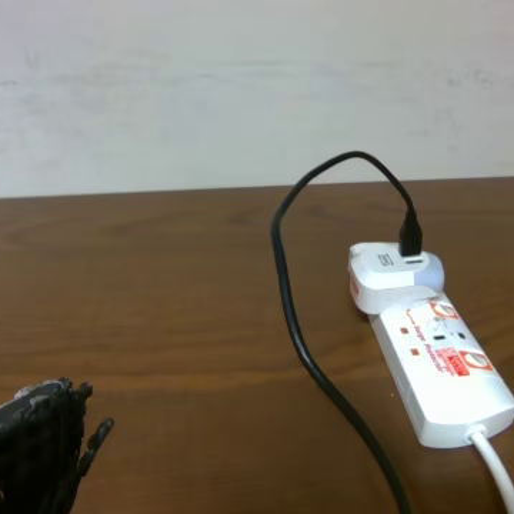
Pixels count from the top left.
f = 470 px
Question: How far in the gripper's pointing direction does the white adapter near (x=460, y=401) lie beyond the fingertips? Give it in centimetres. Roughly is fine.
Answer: approximately 14 cm

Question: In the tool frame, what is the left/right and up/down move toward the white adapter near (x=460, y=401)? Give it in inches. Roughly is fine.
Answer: right: 4 in and down: 5 in

